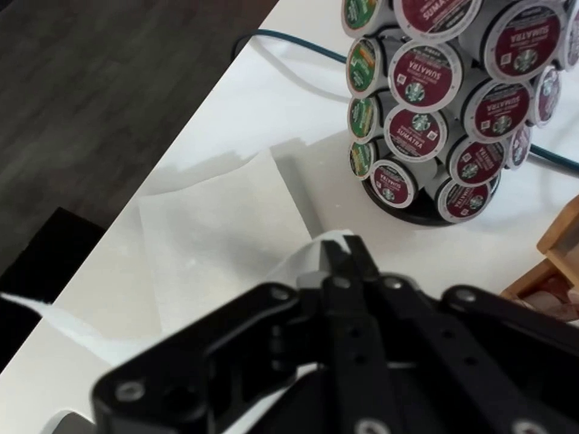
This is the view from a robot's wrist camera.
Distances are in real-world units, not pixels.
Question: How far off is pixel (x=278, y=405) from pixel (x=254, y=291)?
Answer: about 1.6 inches

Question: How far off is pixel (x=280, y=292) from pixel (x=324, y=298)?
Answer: about 0.5 inches

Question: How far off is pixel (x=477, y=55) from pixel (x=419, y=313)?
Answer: about 9.4 inches

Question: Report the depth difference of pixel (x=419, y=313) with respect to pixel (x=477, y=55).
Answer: about -7.2 inches

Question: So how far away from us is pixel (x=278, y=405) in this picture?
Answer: about 3.3 inches

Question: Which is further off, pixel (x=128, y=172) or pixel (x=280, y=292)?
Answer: pixel (x=128, y=172)

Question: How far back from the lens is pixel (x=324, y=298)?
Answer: about 4.8 inches

